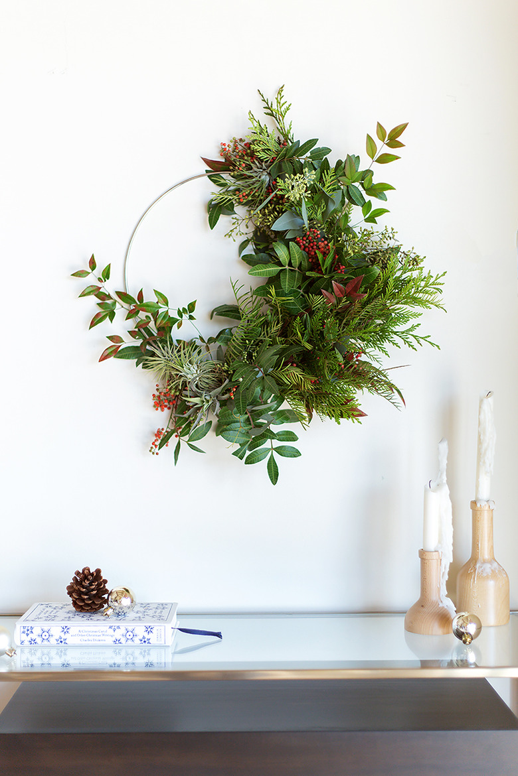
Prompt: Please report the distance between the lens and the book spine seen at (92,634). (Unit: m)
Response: That's 1.033 meters.

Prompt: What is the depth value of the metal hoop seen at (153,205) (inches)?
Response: Its depth is about 46.4 inches.

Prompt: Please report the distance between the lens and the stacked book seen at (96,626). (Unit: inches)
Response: About 40.7 inches from the camera.

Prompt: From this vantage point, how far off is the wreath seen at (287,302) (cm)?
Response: It's roughly 111.7 centimeters from the lens.

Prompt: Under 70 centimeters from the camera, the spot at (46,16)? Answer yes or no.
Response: no

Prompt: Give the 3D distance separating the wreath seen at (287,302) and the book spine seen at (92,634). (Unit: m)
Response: Close to 0.488 meters.

